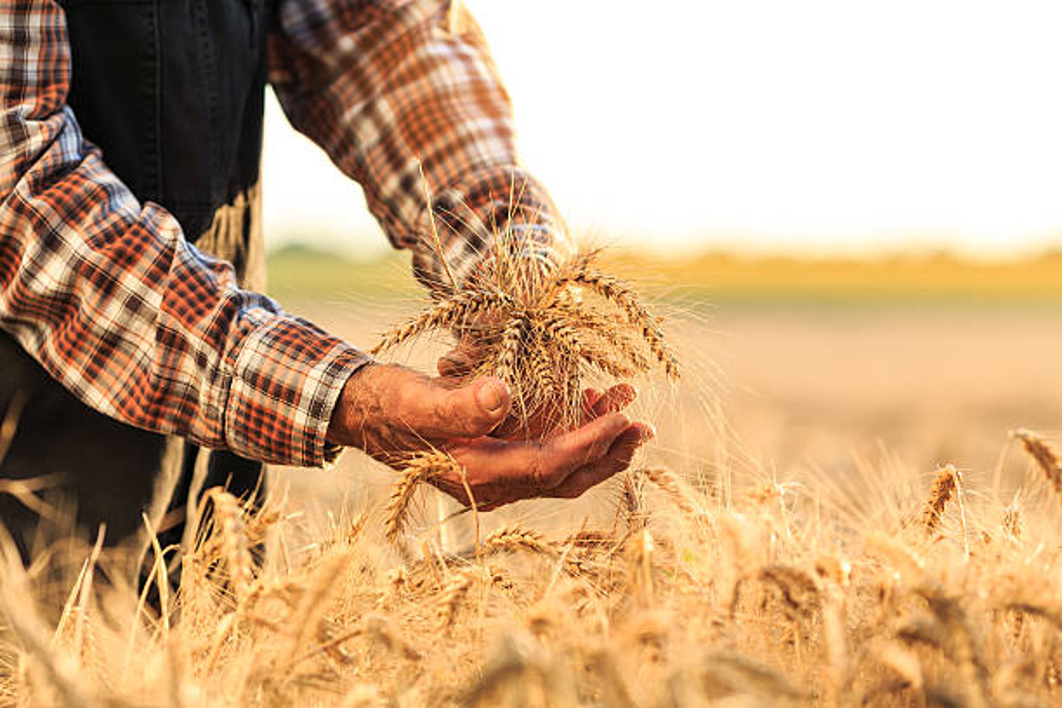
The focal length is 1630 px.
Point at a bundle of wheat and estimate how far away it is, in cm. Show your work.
Location: (547, 332)
Endpoints: (384, 335), (672, 353)
Size in the image = √((672 - 384)² + (353 - 335)²) = 289 px
Real size ≈ 17.0 cm
Depth = focal length · real size / size in the image = 1630 · 17.0 / 289 = 95.9 cm
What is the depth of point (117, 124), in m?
1.16
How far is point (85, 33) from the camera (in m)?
1.15
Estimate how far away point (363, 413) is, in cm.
96.0
